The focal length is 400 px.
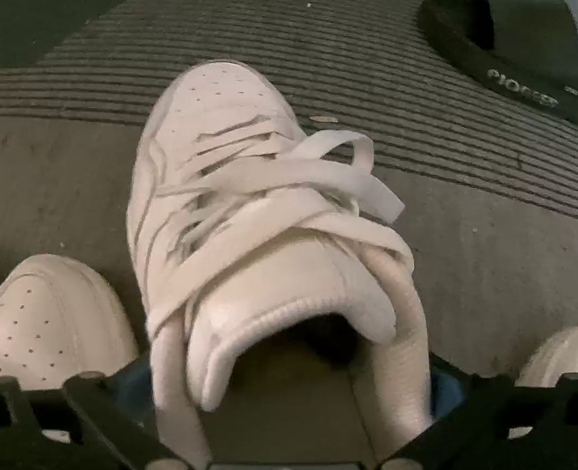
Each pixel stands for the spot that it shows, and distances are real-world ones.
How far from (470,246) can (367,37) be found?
8.35 inches

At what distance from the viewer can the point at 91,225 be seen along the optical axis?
0.24 meters

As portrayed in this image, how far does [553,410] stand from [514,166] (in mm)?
268

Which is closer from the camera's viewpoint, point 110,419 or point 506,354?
point 110,419

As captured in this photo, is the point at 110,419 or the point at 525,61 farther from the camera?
the point at 525,61

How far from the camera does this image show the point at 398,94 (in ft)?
0.99

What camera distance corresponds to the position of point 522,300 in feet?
0.77

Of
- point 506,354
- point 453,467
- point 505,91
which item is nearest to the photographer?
point 453,467

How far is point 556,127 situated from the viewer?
1.031 feet

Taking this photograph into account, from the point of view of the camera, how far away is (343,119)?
284 mm

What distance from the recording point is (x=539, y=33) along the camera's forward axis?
0.909 feet

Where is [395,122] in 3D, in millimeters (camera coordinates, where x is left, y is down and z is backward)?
(-80, -85, -288)

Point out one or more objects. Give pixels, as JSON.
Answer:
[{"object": "white lace-up sneaker", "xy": [225, 183]}]

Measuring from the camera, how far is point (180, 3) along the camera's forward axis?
343mm

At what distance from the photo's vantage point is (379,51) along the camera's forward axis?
326 millimetres

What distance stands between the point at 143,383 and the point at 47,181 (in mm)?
217

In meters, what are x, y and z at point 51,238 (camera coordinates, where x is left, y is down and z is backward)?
(0.155, 0.000, -0.230)

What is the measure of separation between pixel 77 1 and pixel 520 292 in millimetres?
507
